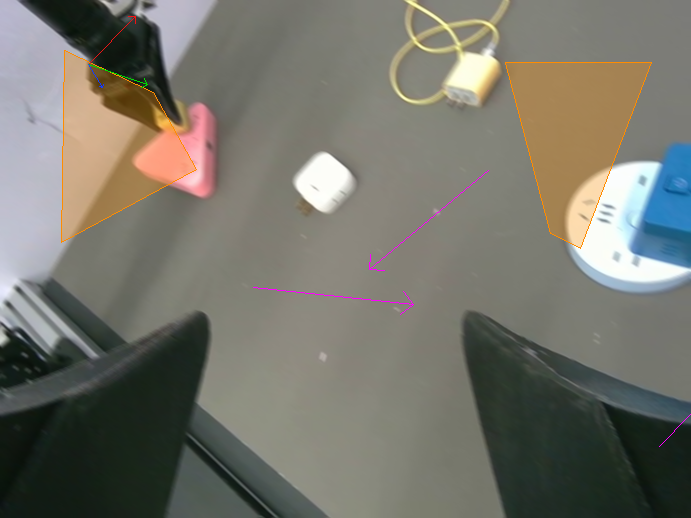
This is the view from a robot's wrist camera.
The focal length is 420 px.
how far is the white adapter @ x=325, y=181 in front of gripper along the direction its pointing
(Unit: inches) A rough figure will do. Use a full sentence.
Moving straight along its axis, the tool tip reaches the level of the white adapter @ x=325, y=181 after 12 inches.

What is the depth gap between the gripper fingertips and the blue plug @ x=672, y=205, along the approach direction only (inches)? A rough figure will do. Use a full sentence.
The remaining forward travel before the fingers are even with the blue plug @ x=672, y=205 is 4 inches.

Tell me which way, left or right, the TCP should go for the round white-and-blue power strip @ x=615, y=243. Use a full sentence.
Relative to the gripper, the round white-and-blue power strip @ x=615, y=243 is on the right.

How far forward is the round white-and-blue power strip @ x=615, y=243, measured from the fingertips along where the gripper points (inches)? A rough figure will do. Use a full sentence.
The round white-and-blue power strip @ x=615, y=243 lies ahead of the gripper tips, along the gripper axis, by 5 inches.

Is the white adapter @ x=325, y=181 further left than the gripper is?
Yes

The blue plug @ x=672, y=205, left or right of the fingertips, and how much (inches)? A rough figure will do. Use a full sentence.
The lateral shift required before the jaws line up with the blue plug @ x=672, y=205 is 8 inches right.

